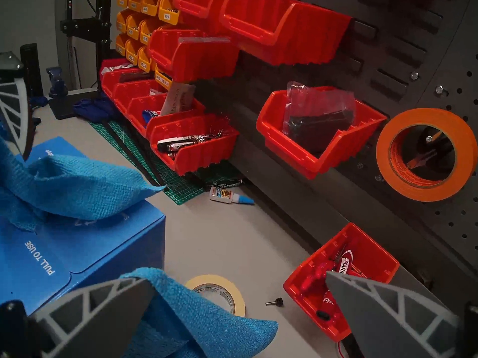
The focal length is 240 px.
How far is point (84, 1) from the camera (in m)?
1.270
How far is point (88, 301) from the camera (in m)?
0.073
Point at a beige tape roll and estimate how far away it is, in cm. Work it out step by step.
Pixel: (215, 288)
Opposite edges: (195, 277), (244, 305)
Apparent span = √((244 − 195)² + (305 − 277)²) = 56 px
Actual span ≈ 9.6 cm
Distance from the camera = focal length × actual span ÷ apparent span = 240 × 9.6 ÷ 56 = 41.1 cm
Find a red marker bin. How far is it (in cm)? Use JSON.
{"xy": [375, 264], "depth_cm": 38.5}
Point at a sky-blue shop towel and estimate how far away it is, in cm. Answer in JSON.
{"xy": [62, 185], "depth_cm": 16.8}
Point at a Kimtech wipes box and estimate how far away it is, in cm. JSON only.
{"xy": [44, 266], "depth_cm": 15.8}
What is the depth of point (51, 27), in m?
1.526
